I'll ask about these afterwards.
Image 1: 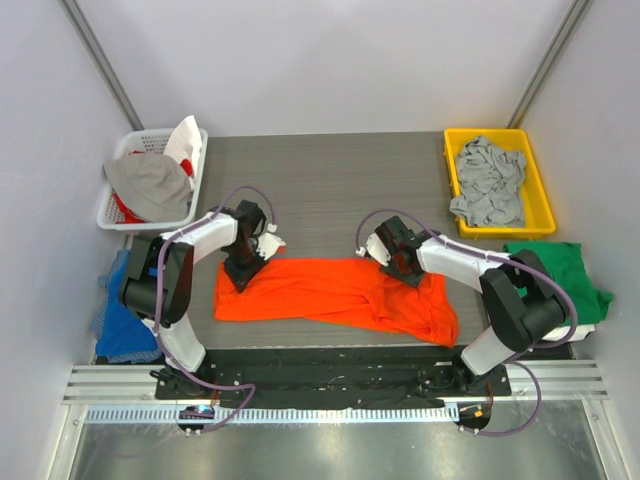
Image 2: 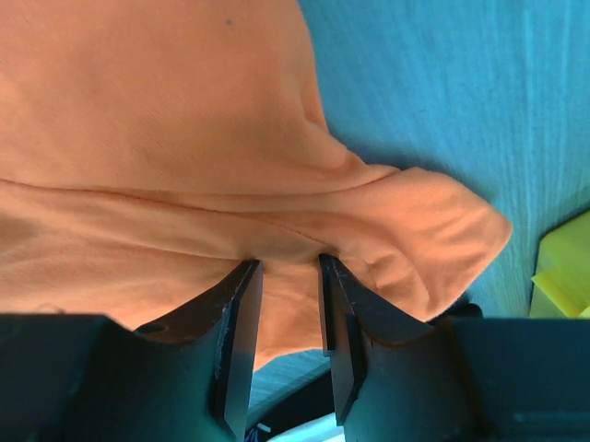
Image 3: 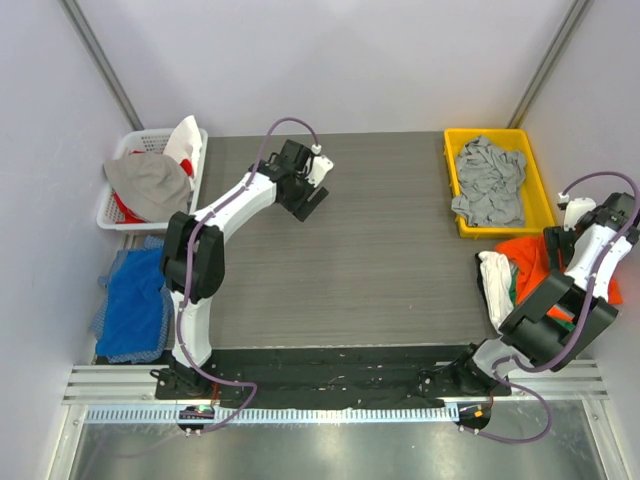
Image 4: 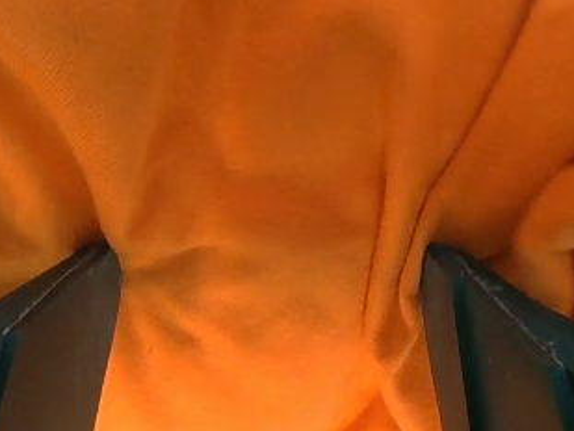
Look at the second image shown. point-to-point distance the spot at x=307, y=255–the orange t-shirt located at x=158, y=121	0.075 meters
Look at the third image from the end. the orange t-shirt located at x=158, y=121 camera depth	0.097 meters
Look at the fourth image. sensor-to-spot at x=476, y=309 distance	0.119 meters
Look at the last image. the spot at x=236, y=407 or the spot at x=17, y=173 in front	the spot at x=17, y=173
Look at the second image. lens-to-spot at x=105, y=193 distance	0.107 meters
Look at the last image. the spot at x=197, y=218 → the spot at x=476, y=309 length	0.052 meters
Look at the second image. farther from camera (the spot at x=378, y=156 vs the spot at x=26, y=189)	the spot at x=378, y=156
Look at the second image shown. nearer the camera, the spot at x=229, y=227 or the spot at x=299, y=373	the spot at x=229, y=227
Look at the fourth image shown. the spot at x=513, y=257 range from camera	0.136 meters
